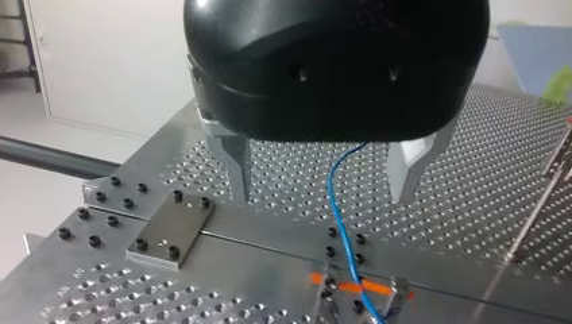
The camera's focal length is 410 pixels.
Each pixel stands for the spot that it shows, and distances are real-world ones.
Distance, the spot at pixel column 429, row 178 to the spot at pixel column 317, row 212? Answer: Looks like 195 millimeters.
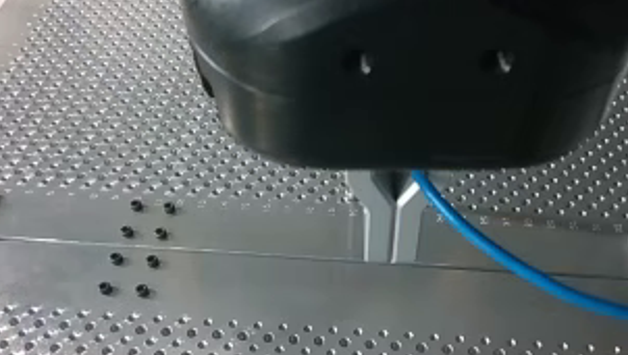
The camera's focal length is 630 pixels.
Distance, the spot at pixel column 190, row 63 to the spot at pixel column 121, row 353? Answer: Looks like 366 millimeters.
